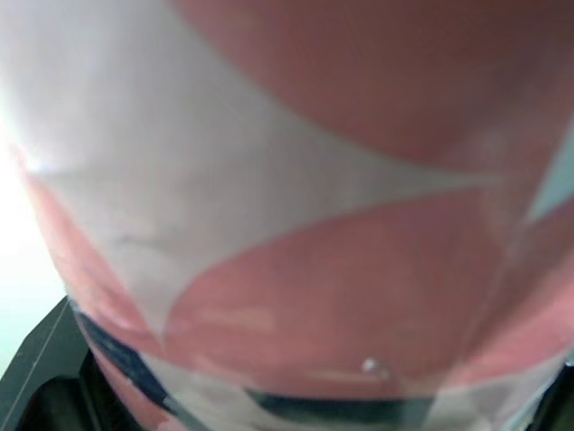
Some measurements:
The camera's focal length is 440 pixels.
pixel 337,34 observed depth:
4.7 centimetres
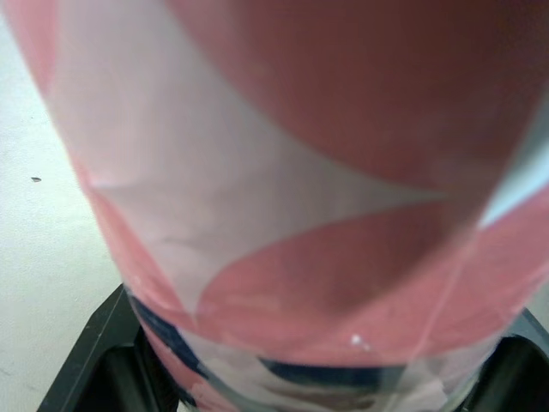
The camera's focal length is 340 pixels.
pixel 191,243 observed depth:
7.0 centimetres
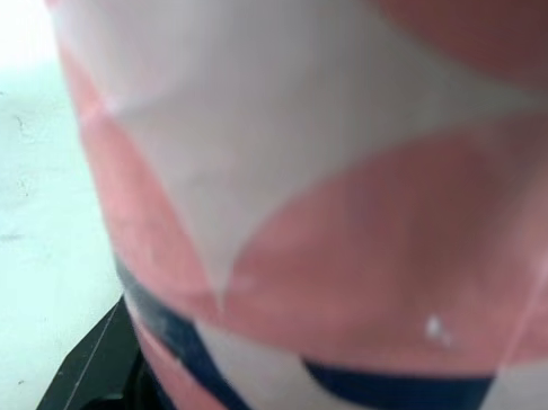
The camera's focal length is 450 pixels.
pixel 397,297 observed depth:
8.7 centimetres
